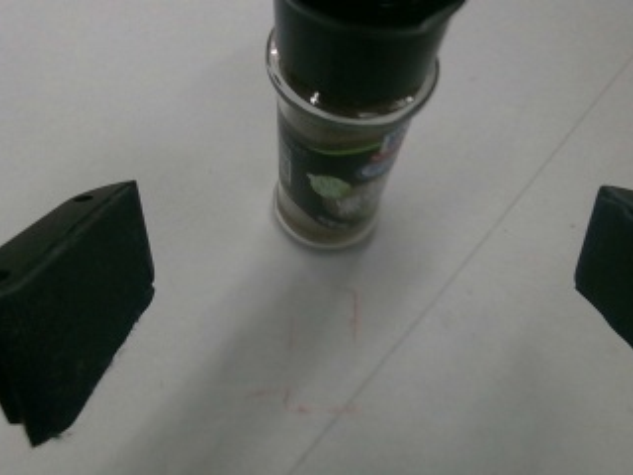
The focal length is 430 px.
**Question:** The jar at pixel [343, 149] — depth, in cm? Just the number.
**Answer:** 11.4

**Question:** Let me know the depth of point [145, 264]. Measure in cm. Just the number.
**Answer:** 8.8

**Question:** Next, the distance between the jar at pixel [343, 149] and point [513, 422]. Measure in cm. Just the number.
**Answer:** 10.7

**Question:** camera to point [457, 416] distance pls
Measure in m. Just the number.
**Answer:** 0.140

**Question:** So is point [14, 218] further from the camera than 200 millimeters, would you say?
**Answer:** No.

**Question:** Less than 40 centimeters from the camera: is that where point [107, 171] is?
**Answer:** Yes.

